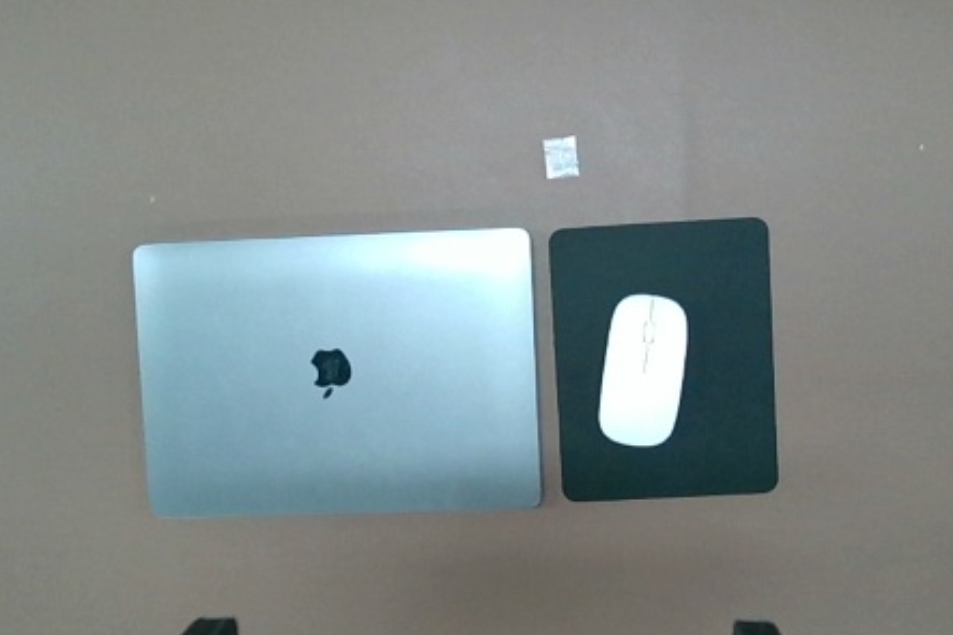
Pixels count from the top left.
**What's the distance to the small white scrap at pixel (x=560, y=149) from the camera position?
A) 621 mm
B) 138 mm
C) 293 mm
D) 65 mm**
A

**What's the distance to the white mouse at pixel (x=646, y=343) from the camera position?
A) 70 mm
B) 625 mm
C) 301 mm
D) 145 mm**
B

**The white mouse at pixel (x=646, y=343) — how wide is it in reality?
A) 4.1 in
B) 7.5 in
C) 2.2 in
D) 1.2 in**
C

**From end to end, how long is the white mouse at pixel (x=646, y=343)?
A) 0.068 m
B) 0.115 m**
B

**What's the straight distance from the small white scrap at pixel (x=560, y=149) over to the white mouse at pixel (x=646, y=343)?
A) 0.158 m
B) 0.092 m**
A

